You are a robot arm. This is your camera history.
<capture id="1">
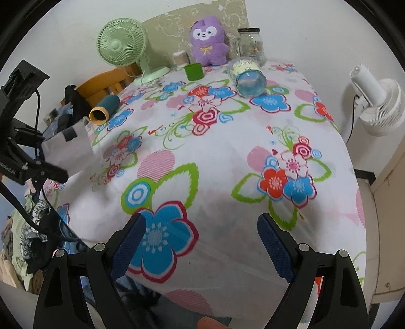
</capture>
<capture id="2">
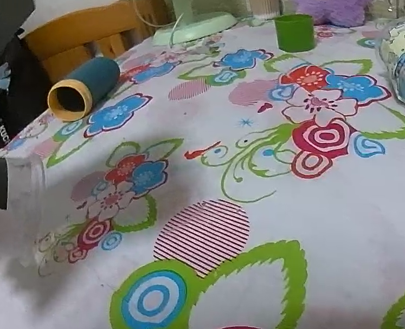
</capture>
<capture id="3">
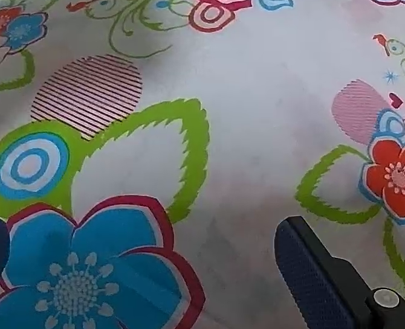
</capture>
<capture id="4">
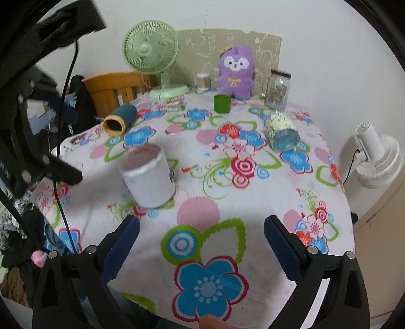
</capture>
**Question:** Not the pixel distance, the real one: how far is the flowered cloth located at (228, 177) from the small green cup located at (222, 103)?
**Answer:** roughly 25.0 cm

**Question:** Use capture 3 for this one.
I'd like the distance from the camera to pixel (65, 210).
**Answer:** roughly 14.6 cm

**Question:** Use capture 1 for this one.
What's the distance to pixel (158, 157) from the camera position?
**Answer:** roughly 22.1 cm

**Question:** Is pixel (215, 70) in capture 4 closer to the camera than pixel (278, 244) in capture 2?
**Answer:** no

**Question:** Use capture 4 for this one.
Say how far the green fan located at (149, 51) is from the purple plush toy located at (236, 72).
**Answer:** roughly 30.8 cm

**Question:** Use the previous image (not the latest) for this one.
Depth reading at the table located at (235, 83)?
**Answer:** roughly 18.2 cm

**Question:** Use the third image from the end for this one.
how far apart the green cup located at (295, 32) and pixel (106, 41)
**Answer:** roughly 63.1 cm

